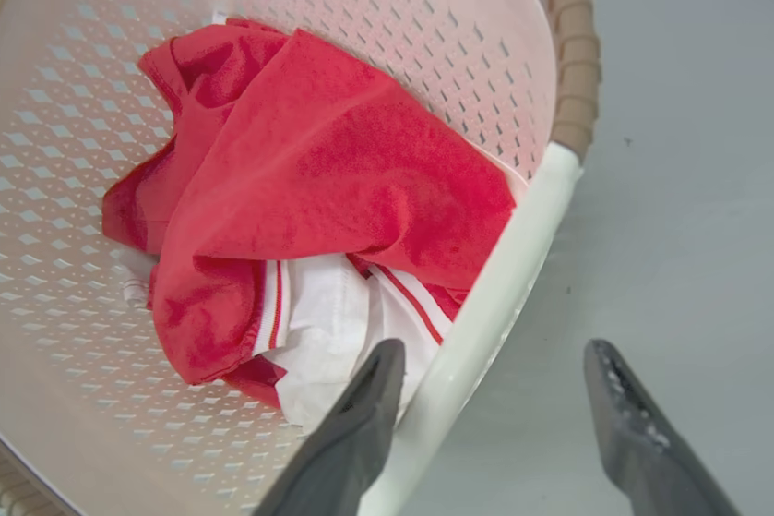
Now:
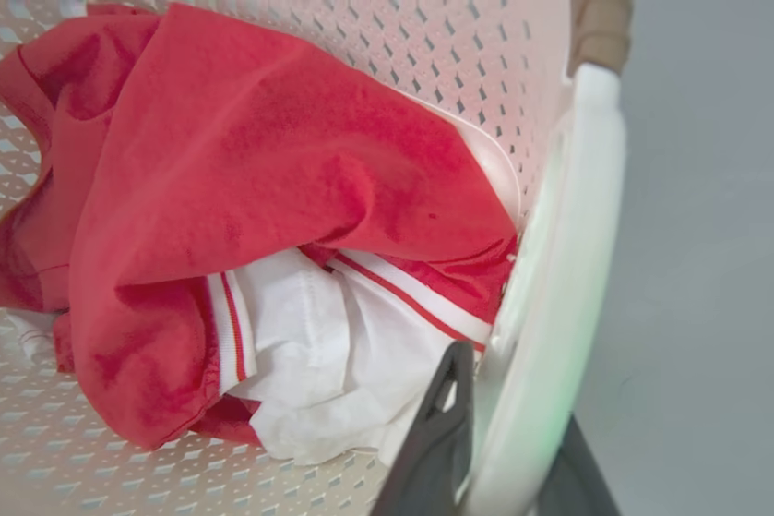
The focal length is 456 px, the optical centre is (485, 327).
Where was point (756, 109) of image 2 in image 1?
[750, 114]
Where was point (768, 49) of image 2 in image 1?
[760, 54]
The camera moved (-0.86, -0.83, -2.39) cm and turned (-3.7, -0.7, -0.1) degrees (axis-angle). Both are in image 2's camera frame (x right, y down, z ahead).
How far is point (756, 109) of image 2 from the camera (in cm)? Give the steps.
Same point in image 1: (750, 114)
Lens distortion: small
With the camera's turn undone = (750, 114) rotated by (3.7, 0.7, 0.1) degrees = (767, 76)
Shift in y = 76 - 109 = -33 px
Pixels from centre = 76 - 327 = -251 px
Depth = (focal length × move down - pixels from centre × move ahead) / shift = (456 × (-0.83) - (-251) × (-2.39)) / (-33) = (-378.48 - 599.89) / (-33) = -978.37 / (-33) = 29.6 cm
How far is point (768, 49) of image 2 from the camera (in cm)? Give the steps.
Same point in image 1: (760, 54)
Lens distortion: too large to triangulate
Depth ≈ 29.8 cm
